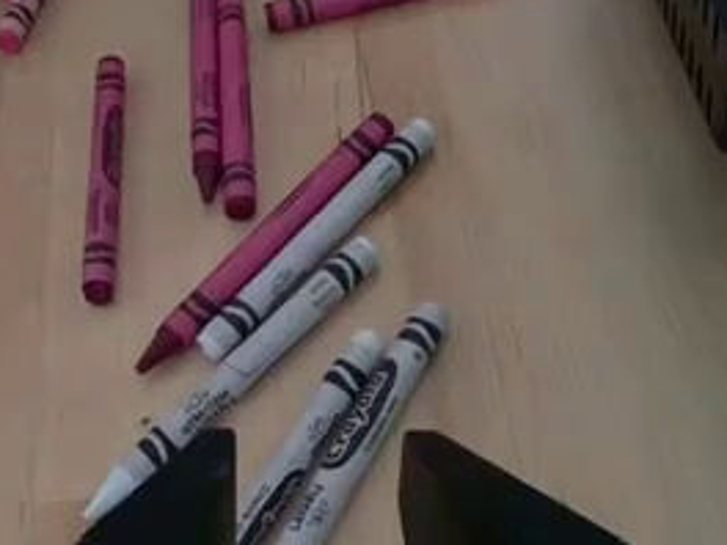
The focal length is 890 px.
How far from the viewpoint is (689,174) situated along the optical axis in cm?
22.9

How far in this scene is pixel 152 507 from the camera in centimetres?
7.9

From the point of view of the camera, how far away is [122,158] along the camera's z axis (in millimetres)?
248

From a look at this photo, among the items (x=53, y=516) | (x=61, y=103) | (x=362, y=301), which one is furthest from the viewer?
(x=61, y=103)

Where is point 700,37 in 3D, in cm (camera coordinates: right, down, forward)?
(7.4, -5.2, 21.4)

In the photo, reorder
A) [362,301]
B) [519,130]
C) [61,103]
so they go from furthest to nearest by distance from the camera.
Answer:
[61,103], [519,130], [362,301]

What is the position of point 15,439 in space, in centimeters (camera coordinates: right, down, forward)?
(-8.4, 4.0, 20.4)

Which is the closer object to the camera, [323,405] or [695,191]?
[323,405]

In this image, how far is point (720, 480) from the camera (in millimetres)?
188

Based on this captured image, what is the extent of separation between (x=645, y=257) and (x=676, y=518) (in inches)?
2.45

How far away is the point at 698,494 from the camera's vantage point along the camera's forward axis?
0.187 m

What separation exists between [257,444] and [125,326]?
0.158ft

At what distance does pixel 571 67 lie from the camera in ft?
0.825

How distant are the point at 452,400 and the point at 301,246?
0.053m

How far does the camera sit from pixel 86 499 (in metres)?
0.195

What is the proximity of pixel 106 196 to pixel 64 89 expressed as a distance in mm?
52

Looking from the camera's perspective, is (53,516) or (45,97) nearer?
(53,516)

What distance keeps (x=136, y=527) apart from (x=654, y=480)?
0.461ft

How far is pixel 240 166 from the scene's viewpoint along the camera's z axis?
235 mm

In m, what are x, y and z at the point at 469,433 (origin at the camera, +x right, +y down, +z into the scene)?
(0.022, 0.035, 0.197)

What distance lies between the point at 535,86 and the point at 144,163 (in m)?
0.108

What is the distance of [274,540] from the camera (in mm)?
186

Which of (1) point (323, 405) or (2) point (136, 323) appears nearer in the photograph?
(1) point (323, 405)
